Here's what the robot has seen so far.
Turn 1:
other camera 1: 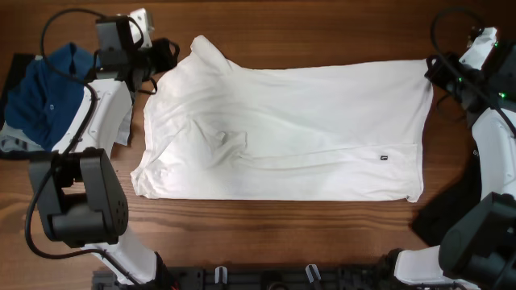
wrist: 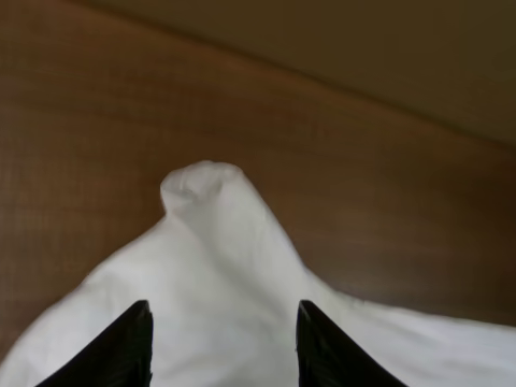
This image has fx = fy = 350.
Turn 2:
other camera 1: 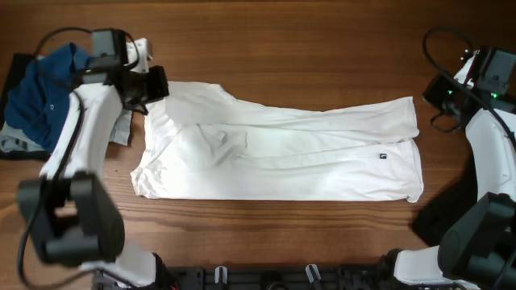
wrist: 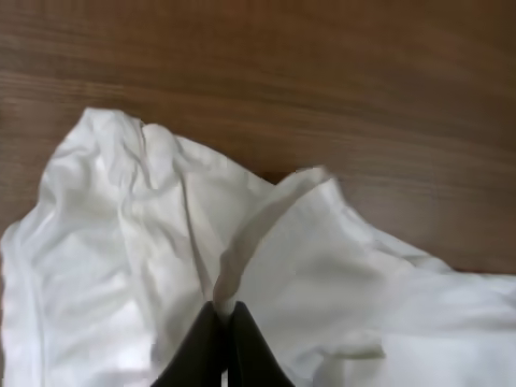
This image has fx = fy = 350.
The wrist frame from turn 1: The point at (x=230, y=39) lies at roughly 31.8 centimeters from the camera.
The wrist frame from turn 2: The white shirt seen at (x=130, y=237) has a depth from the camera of 19.6 centimeters.
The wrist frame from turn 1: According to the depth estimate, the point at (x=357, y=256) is 33.1 centimeters from the camera.
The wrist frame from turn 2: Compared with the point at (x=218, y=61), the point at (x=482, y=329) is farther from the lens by 8.9 centimeters.
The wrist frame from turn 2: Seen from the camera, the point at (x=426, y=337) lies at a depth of 29.5 centimeters.
